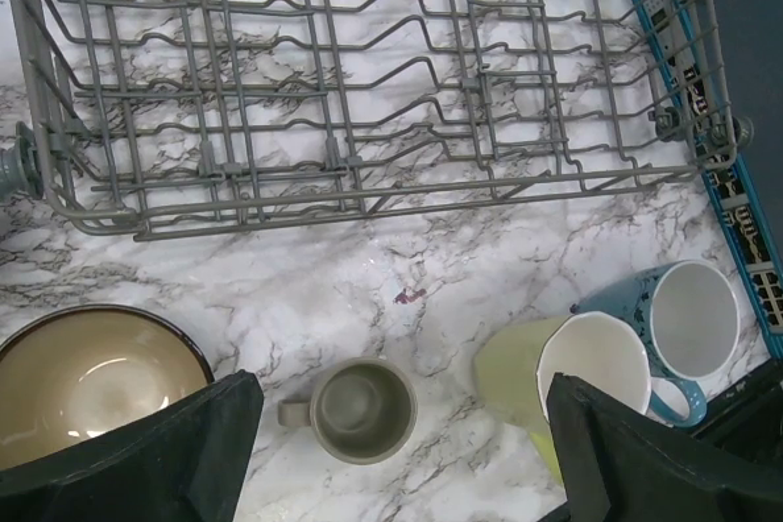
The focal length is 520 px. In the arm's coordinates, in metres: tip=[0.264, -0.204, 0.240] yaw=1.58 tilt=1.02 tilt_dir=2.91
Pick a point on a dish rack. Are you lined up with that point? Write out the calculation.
Dish rack: pixel (191, 116)
Where the gripper would land, going straight down: (301, 379)
Error right in the image ~ -0.077 m
Error up in the image ~ 0.175 m
Image right, in the arm's axes = (cos(yaw), sin(yaw)) = (cos(1.58), sin(1.58)) = (-0.009, 1.000)
Image up, in the arm's axes = (-sin(yaw), cos(yaw)) = (-1.000, -0.009)
Move = error right * image right + error up * image up = -0.077 * (-0.009, 1.000) + 0.175 * (-1.000, -0.009) = (-0.174, -0.079) m
New position = tip + move = (0.264, -0.204) + (-0.174, -0.079) = (0.090, -0.283) m
Distance to move = sqrt((-0.174)**2 + (-0.079)**2) = 0.191 m
Lined up (within 0.02 m)? 0.191 >= 0.02, so no
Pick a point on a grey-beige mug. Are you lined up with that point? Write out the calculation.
Grey-beige mug: pixel (359, 410)
Where the gripper would land, going straight down: (301, 379)
Error right in the image ~ 0.039 m
Error up in the image ~ -0.021 m
Image right, in the arm's axes = (cos(yaw), sin(yaw)) = (cos(1.58), sin(1.58)) = (-0.009, 1.000)
Image up, in the arm's axes = (-sin(yaw), cos(yaw)) = (-1.000, -0.009)
Move = error right * image right + error up * image up = 0.039 * (-0.009, 1.000) + (-0.021) * (-1.000, -0.009) = (0.021, 0.039) m
New position = tip + move = (0.264, -0.204) + (0.021, 0.039) = (0.285, -0.165) m
Distance to move = sqrt(0.021**2 + 0.039**2) = 0.044 m
Lined up (within 0.02 m)? 0.044 >= 0.02, so no
